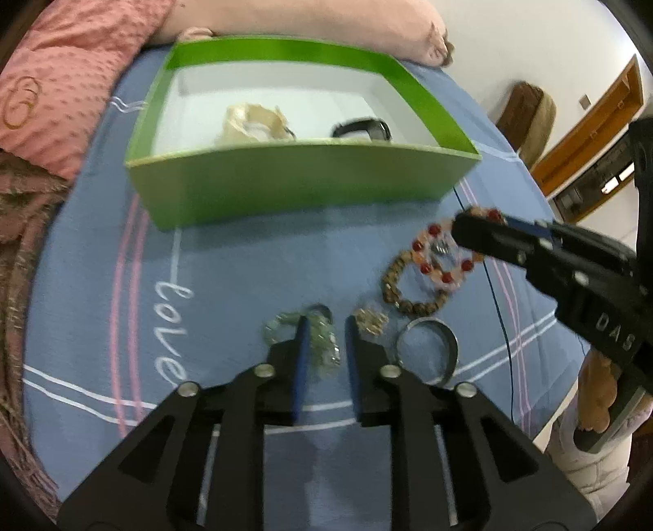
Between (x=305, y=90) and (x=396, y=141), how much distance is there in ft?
0.446

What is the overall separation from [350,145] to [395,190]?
0.263 ft

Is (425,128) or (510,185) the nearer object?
(425,128)

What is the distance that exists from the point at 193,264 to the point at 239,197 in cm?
5.6

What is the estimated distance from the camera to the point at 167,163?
105 mm

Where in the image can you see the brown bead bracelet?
[402,292]

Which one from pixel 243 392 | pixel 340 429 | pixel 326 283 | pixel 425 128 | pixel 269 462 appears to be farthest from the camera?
pixel 425 128

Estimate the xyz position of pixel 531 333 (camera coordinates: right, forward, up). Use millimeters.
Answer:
(248, 218, -89)

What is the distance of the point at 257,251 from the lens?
173 mm

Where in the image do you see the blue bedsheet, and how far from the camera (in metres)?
(245, 253), 0.170 metres

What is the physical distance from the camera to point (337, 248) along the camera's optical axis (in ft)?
0.629

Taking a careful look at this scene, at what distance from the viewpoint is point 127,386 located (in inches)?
4.25

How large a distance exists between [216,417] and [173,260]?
0.415 ft

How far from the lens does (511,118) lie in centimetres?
81.5

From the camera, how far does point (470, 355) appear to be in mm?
185

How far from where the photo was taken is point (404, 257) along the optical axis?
0.653 feet

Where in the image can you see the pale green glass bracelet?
(314,343)

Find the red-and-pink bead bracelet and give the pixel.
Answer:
(443, 255)

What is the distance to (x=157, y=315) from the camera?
5.30 inches

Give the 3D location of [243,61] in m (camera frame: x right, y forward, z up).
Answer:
(-0.097, 0.211, 0.230)

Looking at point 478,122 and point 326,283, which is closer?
point 326,283
